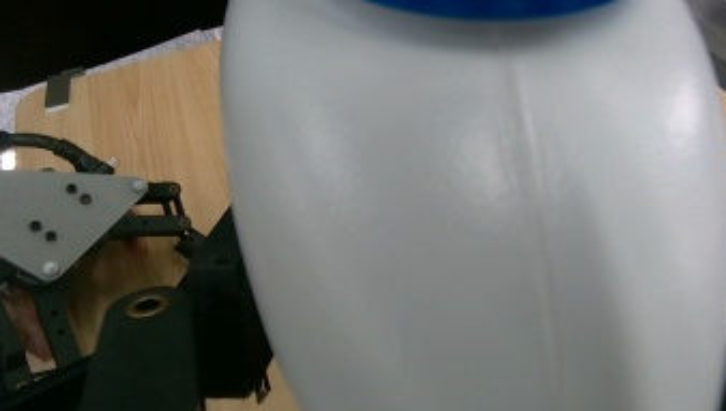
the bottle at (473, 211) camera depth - 56 mm
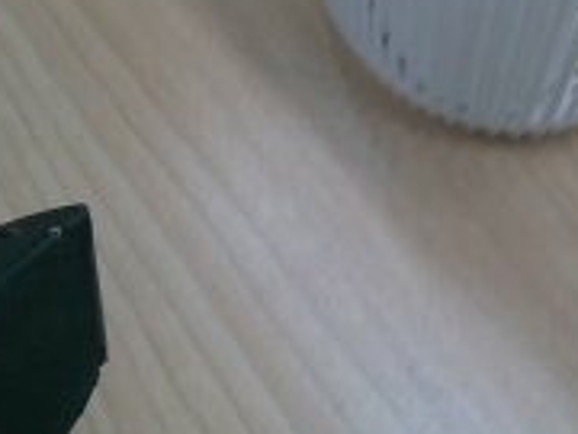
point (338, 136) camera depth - 218 mm
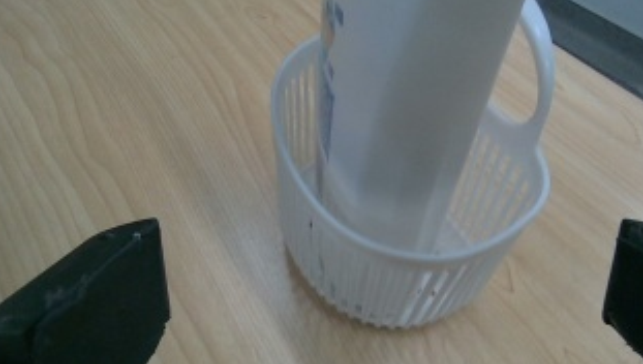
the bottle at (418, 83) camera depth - 128 mm
